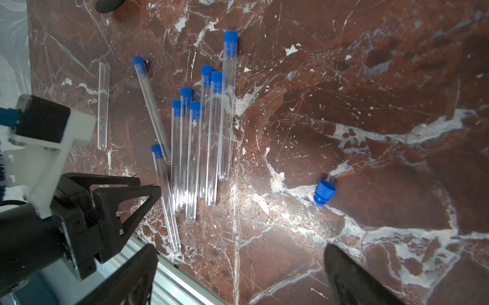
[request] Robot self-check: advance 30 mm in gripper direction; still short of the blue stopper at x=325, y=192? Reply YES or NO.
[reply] YES
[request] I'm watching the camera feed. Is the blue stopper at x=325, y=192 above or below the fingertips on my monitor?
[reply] above
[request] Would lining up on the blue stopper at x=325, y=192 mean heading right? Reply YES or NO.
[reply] YES
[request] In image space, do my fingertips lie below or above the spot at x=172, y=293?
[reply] above
